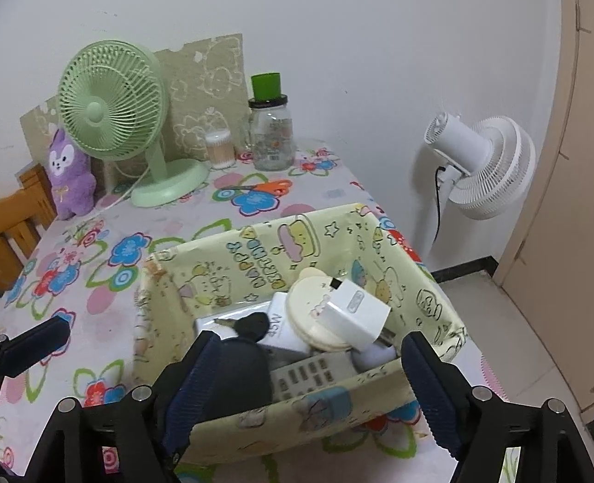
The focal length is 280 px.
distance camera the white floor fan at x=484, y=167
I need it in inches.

about 22 inches

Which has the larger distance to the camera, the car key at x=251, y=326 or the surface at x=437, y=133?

the surface at x=437, y=133

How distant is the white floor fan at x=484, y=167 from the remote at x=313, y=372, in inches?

about 24 inches

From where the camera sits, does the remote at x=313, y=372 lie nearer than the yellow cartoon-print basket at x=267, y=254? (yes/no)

yes

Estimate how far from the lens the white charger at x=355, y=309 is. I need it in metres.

about 0.20 metres

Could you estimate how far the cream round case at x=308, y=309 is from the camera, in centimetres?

about 22 centimetres

